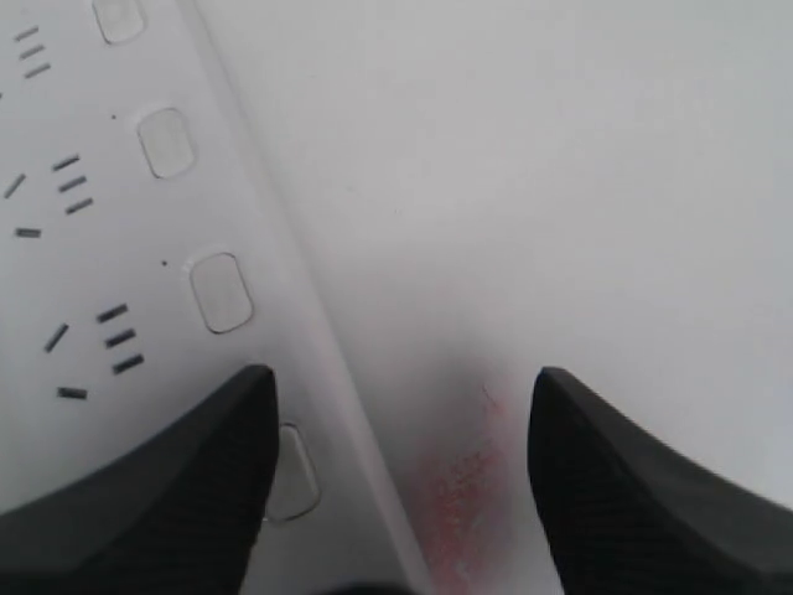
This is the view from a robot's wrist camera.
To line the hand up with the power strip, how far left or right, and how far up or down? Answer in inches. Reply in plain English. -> Aligning the claw with the power strip in the end effector's frame takes 2.3 inches to the left and 0.9 inches up.
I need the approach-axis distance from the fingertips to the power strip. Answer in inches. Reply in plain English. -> Along the tool axis, the power strip sits beyond the tool tip by 1.3 inches.
